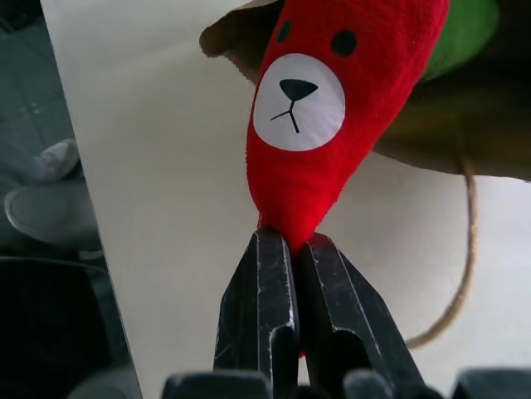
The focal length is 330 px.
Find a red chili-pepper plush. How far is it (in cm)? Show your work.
Pixel: (332, 124)
Edges: (261, 77), (382, 131)
Size in pixels = √((382 - 261)² + (131 - 77)²) = 133 px
True size ≈ 3.6 cm
Distance from the camera = focal length × true size / size in pixels = 330 × 3.6 / 133 = 8.9 cm
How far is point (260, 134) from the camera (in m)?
0.089
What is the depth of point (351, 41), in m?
0.081
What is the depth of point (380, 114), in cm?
8.4
